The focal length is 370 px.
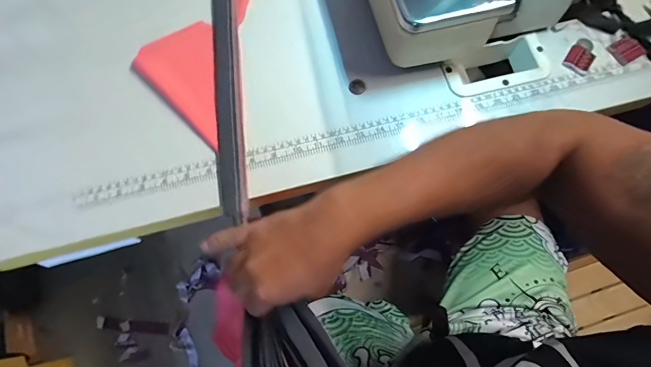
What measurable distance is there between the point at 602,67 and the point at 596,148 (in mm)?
264

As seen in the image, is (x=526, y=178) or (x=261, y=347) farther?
(x=261, y=347)

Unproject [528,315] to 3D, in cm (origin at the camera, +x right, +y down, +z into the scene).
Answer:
(30.4, 19.8, 53.8)

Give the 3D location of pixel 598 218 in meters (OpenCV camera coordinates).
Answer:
(0.198, 0.025, 0.260)

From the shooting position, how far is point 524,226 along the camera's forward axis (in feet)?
2.07

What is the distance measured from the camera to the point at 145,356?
3.439 feet

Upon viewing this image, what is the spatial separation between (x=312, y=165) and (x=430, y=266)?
76.7 centimetres

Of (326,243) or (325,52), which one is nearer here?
(326,243)

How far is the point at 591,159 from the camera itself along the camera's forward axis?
0.27m

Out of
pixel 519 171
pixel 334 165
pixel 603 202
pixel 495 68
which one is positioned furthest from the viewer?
pixel 495 68

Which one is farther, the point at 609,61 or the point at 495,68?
the point at 495,68

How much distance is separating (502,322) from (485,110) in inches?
12.18

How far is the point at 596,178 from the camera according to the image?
261 mm

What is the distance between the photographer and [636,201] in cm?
23.3

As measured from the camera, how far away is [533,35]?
0.47 metres

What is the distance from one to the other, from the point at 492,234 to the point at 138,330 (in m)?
0.98

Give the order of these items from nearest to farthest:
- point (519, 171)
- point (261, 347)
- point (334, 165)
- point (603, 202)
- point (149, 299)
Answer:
point (603, 202) < point (519, 171) < point (261, 347) < point (334, 165) < point (149, 299)

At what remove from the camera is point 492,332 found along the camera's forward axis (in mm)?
516

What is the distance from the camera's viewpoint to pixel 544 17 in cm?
47.2

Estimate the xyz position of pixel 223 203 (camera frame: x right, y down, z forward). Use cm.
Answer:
(-11.4, 2.2, 42.3)

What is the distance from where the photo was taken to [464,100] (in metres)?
0.45

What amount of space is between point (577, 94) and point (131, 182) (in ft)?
1.80

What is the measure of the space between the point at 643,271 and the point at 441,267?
0.86m
